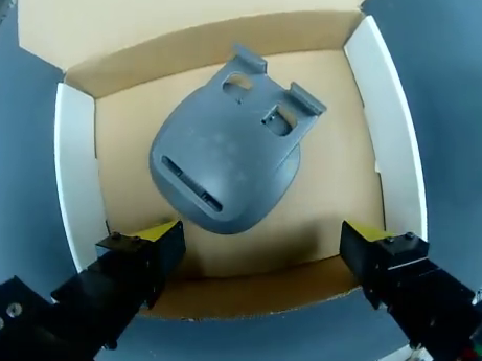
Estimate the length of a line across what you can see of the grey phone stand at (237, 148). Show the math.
Actual size: about 8.2 cm
Edge pixels: (178, 105), (289, 186)
Apparent size = sqrt((289 - 178)^2 + (186 - 105)^2) = 137 px
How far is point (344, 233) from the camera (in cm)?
10.2
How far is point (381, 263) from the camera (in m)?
0.066
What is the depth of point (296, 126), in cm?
12.2
